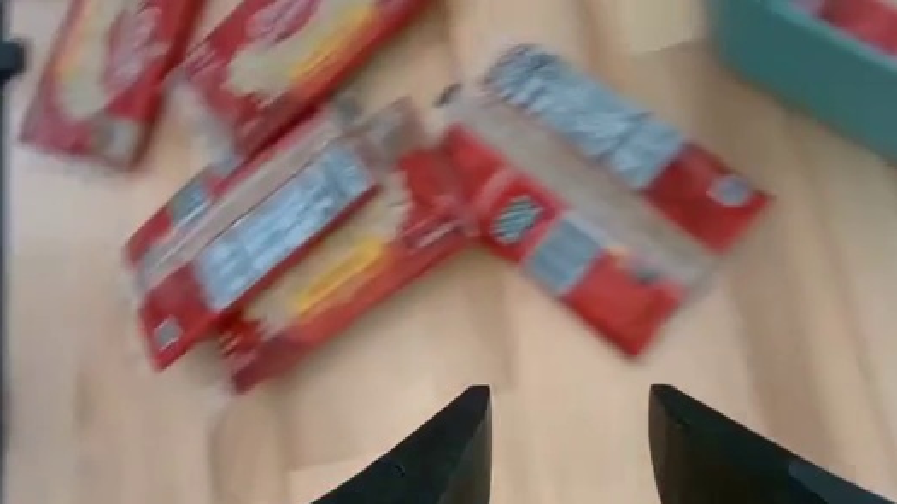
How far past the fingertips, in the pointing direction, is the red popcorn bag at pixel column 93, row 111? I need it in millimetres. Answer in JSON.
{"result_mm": 285}

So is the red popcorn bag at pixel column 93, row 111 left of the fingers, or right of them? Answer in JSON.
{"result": "left"}

